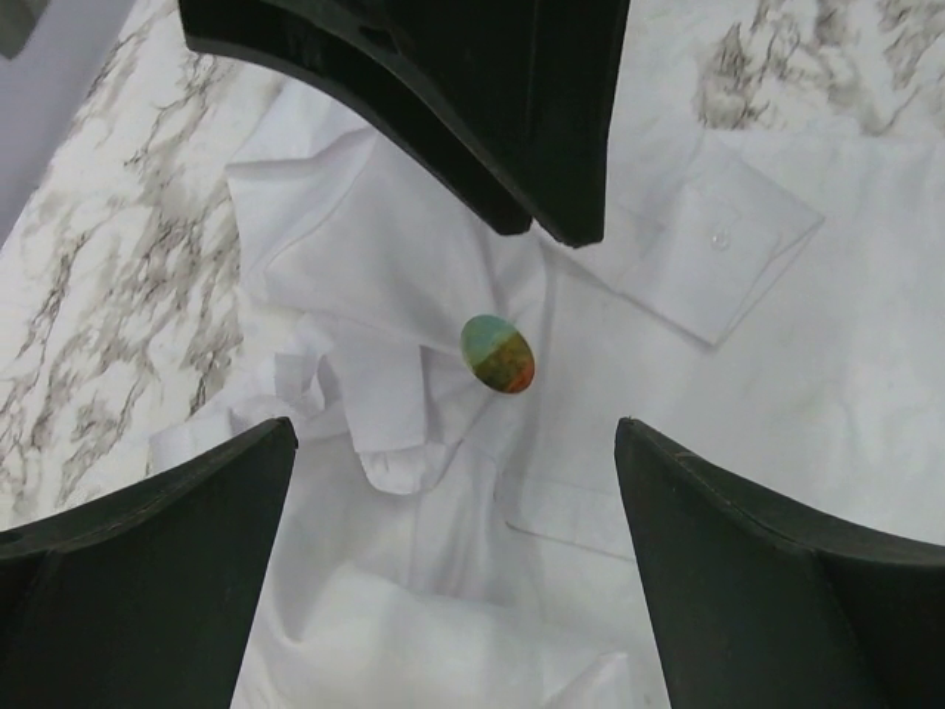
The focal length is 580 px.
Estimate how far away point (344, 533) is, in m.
0.285
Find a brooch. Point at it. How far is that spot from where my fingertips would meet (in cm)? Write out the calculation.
Where the fingertips would meet: at (451, 434), depth ≈ 14.9 cm
Brooch: at (498, 353), depth ≈ 28.2 cm
Forward = object depth - fingertip depth = 28.2 - 14.9 = 13.3 cm
Right of the fingertips ≈ 1.7 cm
Down from the fingertips ≈ -2.3 cm
Total distance = √(forward² + right² + down²) = √(13.3² + 1.7² + (-2.3)²) = 13.6 cm
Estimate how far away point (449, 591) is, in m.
0.263
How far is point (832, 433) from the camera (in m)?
0.274
